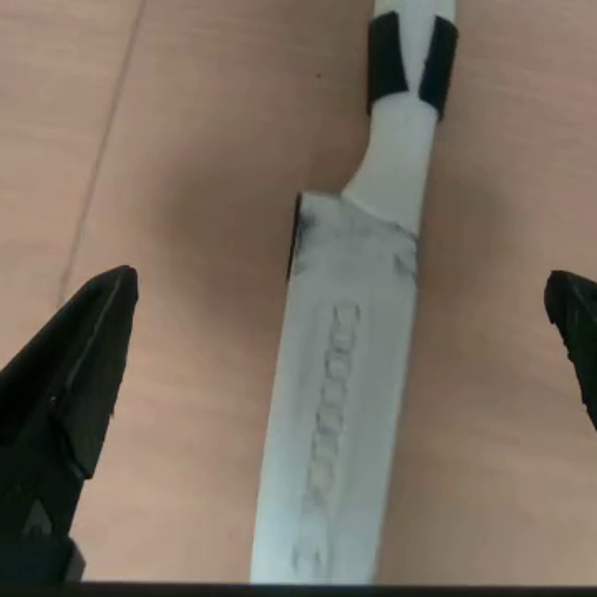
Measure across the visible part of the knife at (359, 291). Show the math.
Actual size ≈ 4.4 cm
Opposite edges: (288, 281), (416, 300)
Apparent size = sqrt((416 - 288)^2 + (300 - 281)^2) = 129 px
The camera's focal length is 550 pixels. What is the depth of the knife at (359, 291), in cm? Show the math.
Distance from the camera = focal length * actual size / apparent size = 550 * 4.4 / 129 = 18.8 cm
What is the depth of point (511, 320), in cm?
19.9
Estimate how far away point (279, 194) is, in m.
0.207
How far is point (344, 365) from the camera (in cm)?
18.2
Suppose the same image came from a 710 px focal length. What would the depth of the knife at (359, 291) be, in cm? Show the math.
Distance from the camera = focal length * actual size / apparent size = 710 * 4.4 / 129 = 24.2 cm
